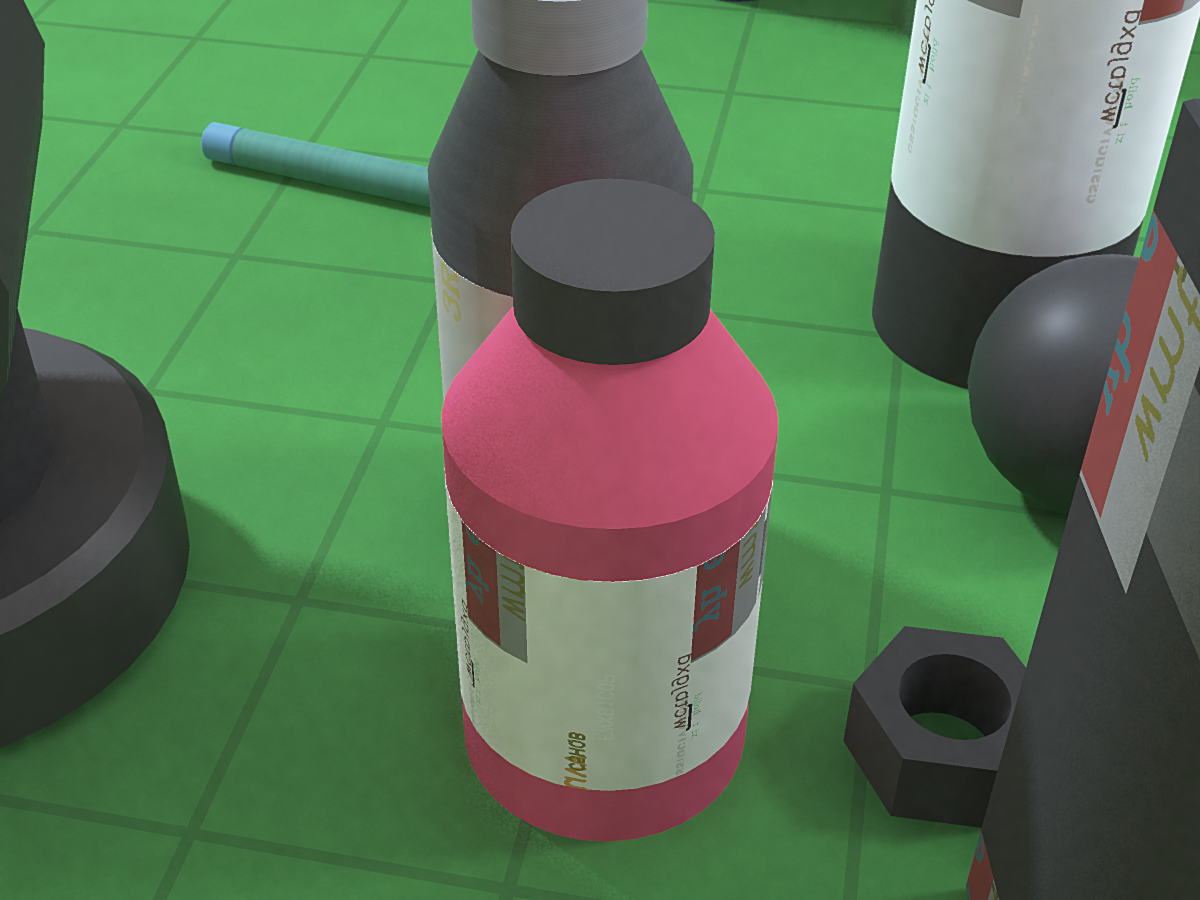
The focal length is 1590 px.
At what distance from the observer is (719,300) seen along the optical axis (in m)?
0.413

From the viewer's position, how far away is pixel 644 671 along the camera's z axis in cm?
25.7

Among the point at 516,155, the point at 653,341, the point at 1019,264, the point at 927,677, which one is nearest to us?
the point at 653,341

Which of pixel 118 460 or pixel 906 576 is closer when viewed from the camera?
pixel 118 460

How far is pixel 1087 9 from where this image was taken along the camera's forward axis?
0.319 m

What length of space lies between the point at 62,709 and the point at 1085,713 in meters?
0.189

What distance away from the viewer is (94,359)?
0.335 metres

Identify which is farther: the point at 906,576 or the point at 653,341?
the point at 906,576

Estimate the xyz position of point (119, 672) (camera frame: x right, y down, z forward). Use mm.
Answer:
(-94, 43, 309)

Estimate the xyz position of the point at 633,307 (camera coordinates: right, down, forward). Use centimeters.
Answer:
(0.5, -2.0, 22.4)

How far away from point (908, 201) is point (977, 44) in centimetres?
4.7

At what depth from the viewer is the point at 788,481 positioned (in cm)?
36.0

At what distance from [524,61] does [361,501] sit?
0.126 meters

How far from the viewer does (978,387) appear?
13.25 inches

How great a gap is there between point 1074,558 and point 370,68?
34.9 centimetres

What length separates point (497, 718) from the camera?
275 millimetres

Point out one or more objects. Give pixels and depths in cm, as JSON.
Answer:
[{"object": "nut", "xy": [920, 756], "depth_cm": 28.0}]

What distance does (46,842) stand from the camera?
285 mm
